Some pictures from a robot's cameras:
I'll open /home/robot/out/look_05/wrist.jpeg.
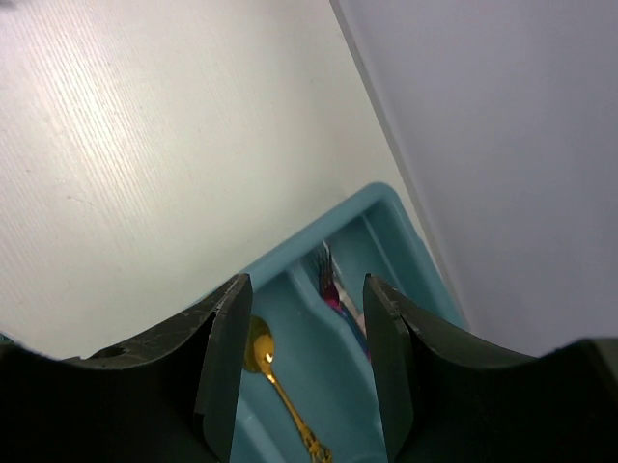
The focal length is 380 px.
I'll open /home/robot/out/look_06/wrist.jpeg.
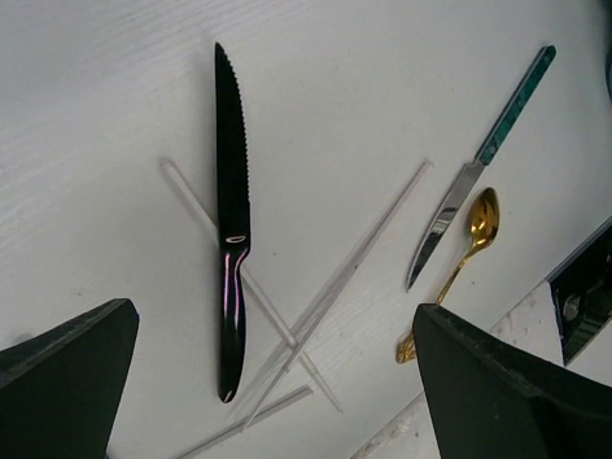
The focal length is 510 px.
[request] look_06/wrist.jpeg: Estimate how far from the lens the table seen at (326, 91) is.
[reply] 12.7 in
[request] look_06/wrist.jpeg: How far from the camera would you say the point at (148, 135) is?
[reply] 10.6 in
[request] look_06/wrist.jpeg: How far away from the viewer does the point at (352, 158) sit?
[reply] 13.5 in
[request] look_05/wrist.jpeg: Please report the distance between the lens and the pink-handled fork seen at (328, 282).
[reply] 17.2 in
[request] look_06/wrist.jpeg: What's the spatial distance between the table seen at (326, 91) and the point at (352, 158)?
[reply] 1.9 in
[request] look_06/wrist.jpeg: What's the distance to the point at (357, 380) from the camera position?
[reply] 15.3 in
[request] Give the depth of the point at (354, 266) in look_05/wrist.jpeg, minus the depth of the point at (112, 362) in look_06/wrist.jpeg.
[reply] 13.0 in
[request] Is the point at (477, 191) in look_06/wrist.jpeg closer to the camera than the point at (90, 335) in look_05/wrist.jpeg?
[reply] no
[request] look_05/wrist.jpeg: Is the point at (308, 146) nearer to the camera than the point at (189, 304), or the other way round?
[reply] the point at (189, 304)
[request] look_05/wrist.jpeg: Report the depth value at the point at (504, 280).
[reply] 21.1 in
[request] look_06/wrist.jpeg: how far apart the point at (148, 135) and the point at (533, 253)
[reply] 14.5 in
